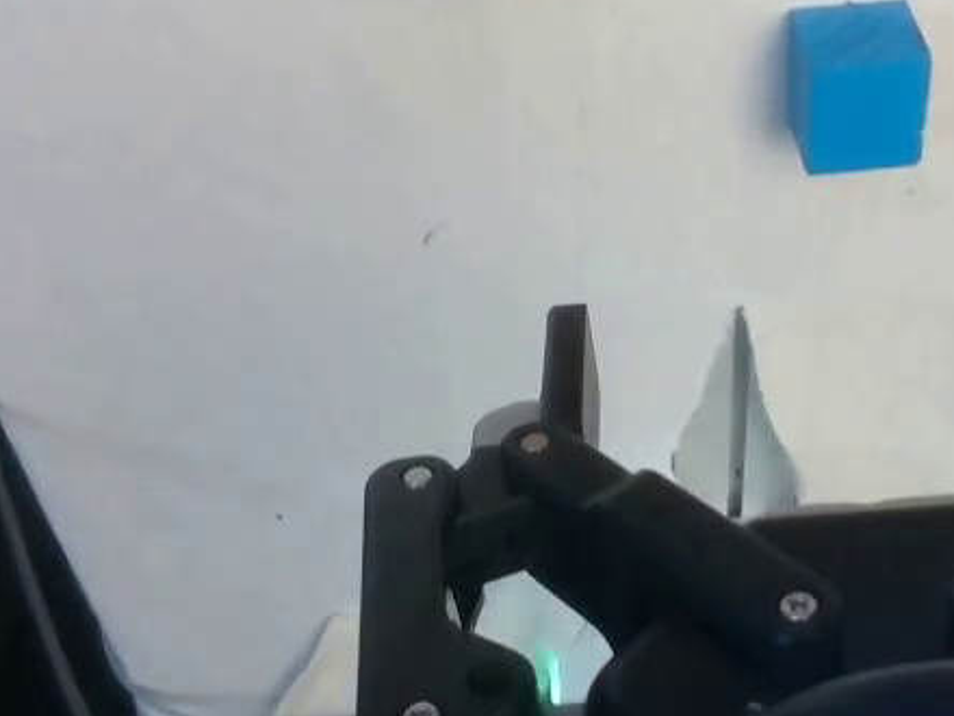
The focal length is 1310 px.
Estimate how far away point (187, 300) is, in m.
0.636
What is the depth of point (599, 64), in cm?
56.5
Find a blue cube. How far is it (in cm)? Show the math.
Location: (861, 59)
Edges: (852, 6), (866, 168)
Apparent span = √((866 - 852)² + (168 - 6)²) = 163 px
Actual span ≈ 6.7 cm
Distance from the camera = focal length · actual span / apparent span = 1310 · 6.7 / 163 = 53.8 cm
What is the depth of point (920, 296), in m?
0.668
